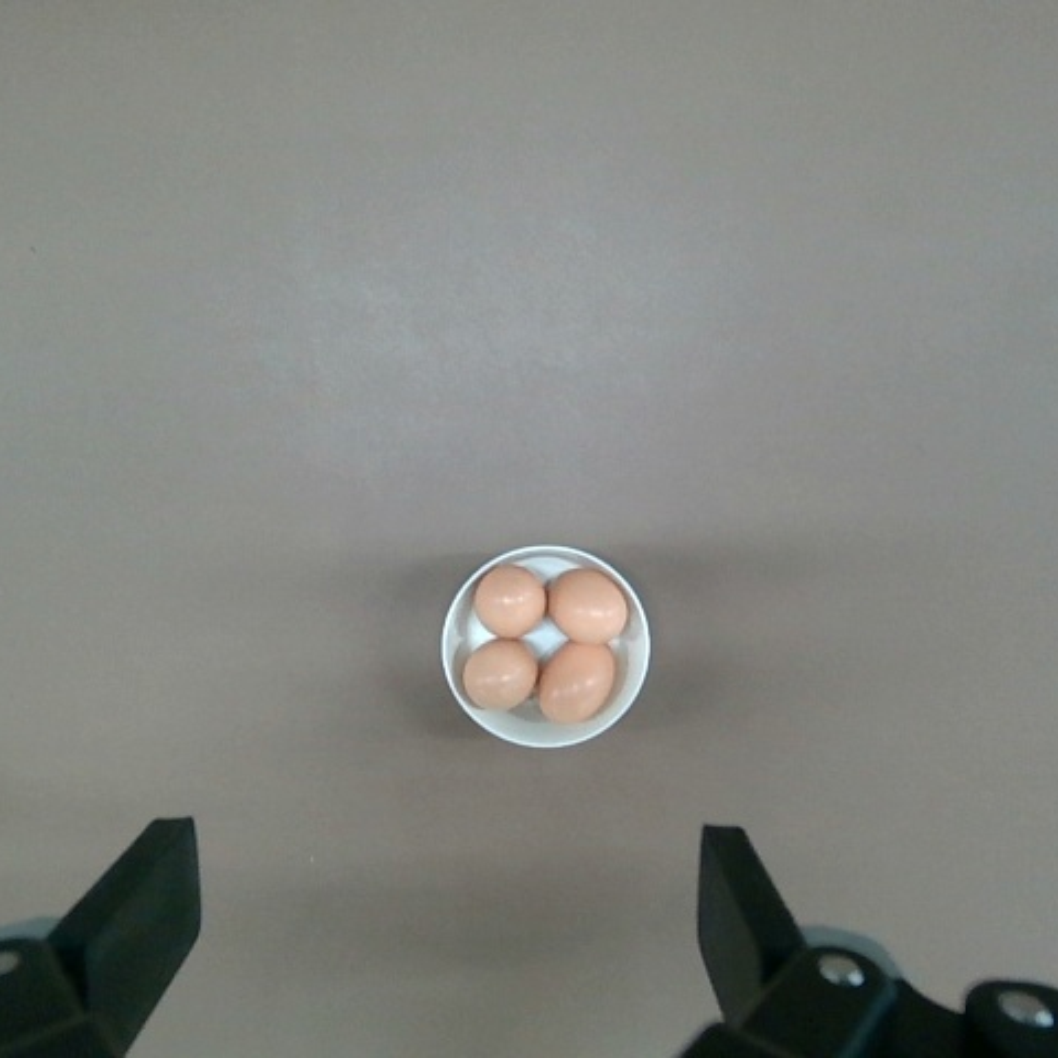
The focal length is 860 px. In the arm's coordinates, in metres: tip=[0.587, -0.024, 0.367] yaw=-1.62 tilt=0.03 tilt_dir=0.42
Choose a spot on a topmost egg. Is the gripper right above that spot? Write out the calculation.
Topmost egg: pixel (510, 600)
Going straight down, the gripper lands at: (495, 585)
Error right in the picture ≈ 0.008 m
Error up in the picture ≈ -0.008 m
Picture right, in the arm's axes = (cos(yaw), sin(yaw)) = (cos(-1.62), sin(-1.62)) = (-0.049, -0.999)
Picture up, in the arm's axes = (-sin(yaw), cos(yaw)) = (0.999, -0.049)
Move = error right × picture right + error up × picture up = 0.008 × (-0.049, -0.999) + (-0.008) × (0.999, -0.049) = (-0.008, -0.008) m
Target = tip + move = (0.587, -0.024) + (-0.008, -0.008) = (0.579, -0.032) m
Length of the move = √((-0.008)² + (-0.008)²) = 0.011 m
Lined up (within 0.02 m)? 0.011 < 0.02, so yes
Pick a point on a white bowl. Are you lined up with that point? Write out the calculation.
White bowl: pixel (519, 726)
Going straight down, the gripper lands at: (495, 585)
Error right in the picture ≈ 0.012 m
Error up in the picture ≈ -0.088 m
Picture right, in the arm's axes = (cos(yaw), sin(yaw)) = (cos(-1.62), sin(-1.62)) = (-0.049, -0.999)
Picture up, in the arm's axes = (-sin(yaw), cos(yaw)) = (0.999, -0.049)
Move = error right × picture right + error up × picture up = 0.012 × (-0.049, -0.999) + (-0.088) × (0.999, -0.049) = (-0.088, -0.008) m
Target = tip + move = (0.587, -0.024) + (-0.088, -0.008) = (0.499, -0.032) m
Length of the move = √((-0.088)² + (-0.008)²) = 0.088 m
Lined up (within 0.02 m)? 0.088 ≥ 0.02, so no
